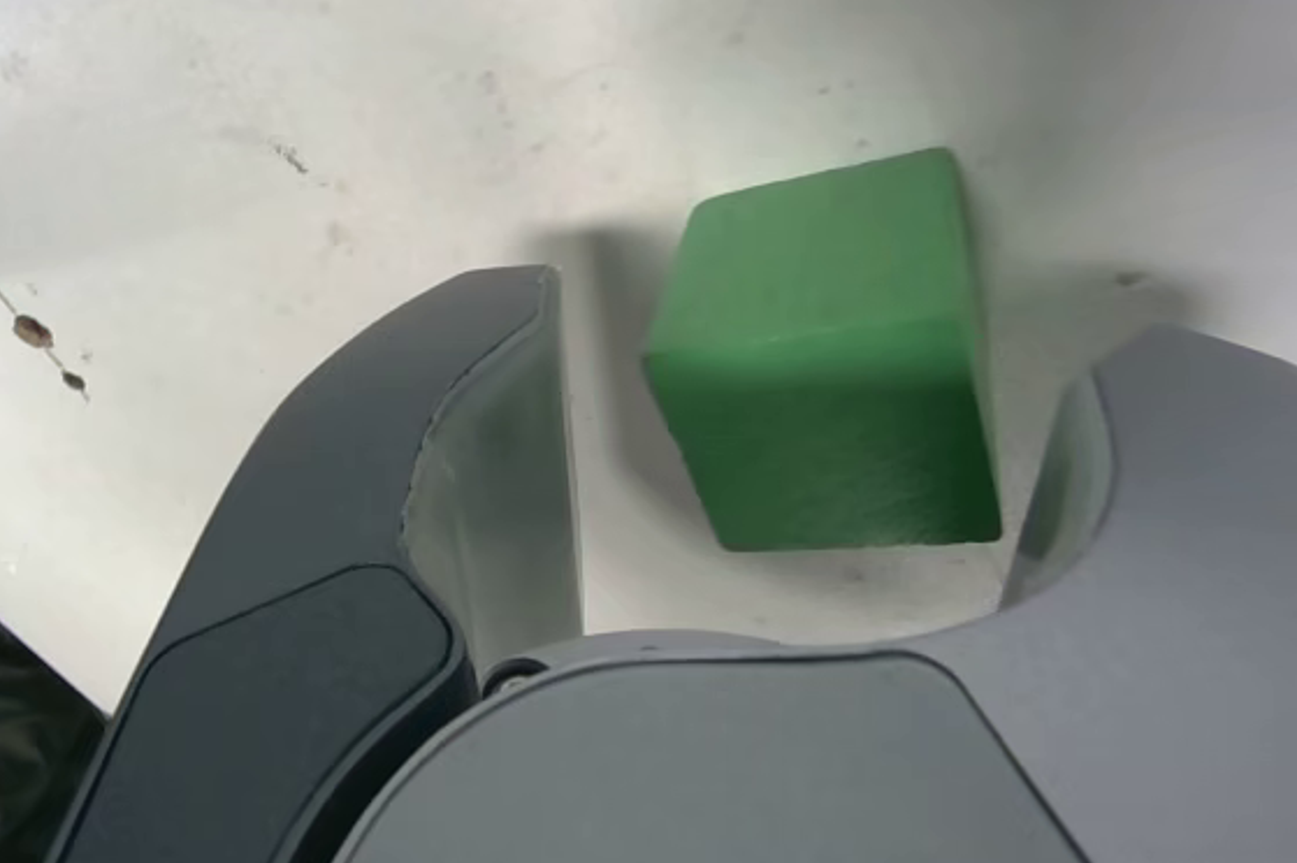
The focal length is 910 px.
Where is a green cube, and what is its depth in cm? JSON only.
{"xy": [813, 356], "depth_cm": 10.7}
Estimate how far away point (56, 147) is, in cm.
18.1
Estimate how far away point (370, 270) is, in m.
0.176
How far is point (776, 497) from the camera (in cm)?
12.3
